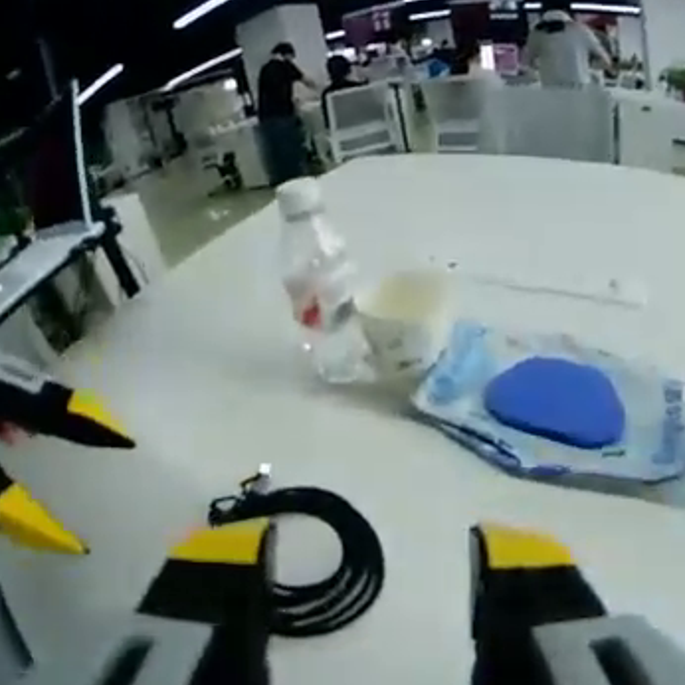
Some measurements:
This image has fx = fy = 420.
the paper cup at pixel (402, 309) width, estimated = 2.5 inches
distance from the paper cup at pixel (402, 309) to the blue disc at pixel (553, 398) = 5.2 inches
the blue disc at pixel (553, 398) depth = 11.3 inches
